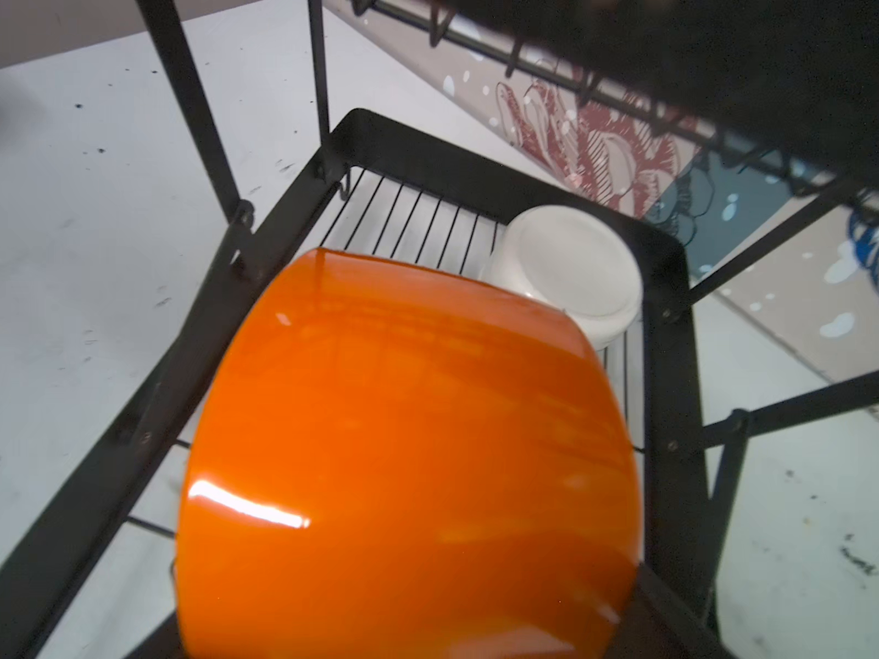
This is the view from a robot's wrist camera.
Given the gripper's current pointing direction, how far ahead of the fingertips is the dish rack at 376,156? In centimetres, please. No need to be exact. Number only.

28

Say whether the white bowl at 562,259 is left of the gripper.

no

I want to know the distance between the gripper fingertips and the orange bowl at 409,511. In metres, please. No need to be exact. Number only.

0.04

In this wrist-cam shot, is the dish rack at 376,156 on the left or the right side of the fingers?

left

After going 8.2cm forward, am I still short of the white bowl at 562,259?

yes

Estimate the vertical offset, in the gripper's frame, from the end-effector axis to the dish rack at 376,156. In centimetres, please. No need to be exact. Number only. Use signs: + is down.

-7

